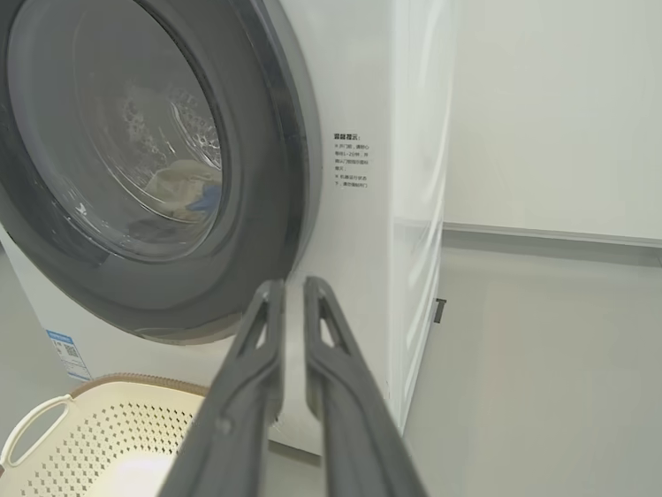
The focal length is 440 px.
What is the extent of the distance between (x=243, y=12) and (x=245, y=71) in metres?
0.040

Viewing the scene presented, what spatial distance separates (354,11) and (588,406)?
67.9cm

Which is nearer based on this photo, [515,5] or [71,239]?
[71,239]

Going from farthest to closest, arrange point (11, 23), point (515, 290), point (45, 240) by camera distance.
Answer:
point (515, 290) → point (45, 240) → point (11, 23)

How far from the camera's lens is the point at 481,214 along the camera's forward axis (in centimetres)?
104.5

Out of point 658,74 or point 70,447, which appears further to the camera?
point 658,74

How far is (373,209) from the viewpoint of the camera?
38.5cm

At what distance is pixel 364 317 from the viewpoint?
1.479 ft

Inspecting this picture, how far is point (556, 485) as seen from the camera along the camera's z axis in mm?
592

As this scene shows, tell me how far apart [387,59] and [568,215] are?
83.5cm

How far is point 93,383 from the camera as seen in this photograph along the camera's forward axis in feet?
1.919

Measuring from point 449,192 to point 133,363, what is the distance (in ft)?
2.467

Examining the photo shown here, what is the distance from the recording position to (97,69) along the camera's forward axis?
0.471 m

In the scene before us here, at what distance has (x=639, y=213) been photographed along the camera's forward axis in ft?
3.158

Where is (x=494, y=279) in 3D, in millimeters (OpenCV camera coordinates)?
(356, 69, 994)

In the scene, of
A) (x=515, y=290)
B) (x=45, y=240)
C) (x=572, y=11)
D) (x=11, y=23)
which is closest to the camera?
(x=11, y=23)

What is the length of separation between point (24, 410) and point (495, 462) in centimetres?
77.6

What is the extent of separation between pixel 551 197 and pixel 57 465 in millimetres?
1026

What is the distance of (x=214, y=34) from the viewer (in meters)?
0.323

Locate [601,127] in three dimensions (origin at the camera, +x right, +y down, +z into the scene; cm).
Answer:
(53.6, -24.0, 89.9)

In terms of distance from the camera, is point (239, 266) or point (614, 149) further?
point (614, 149)

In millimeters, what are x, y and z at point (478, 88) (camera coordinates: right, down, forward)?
(300, -326, 910)

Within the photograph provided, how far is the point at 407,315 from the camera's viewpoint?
53.5 centimetres
